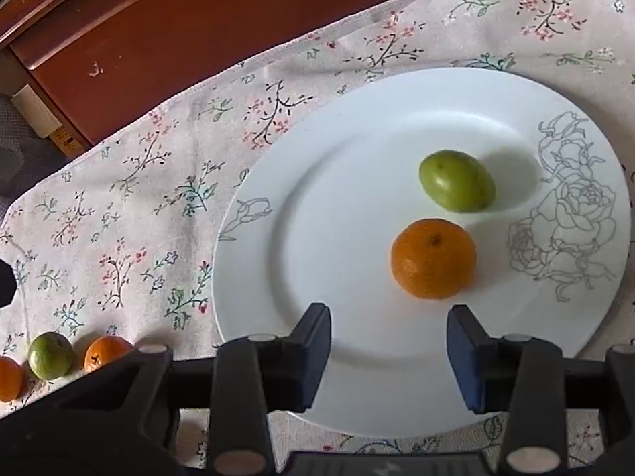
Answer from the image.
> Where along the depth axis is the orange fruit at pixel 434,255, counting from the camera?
19.6 cm.
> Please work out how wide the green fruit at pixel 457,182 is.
3.4 cm.
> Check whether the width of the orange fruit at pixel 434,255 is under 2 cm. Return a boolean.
False
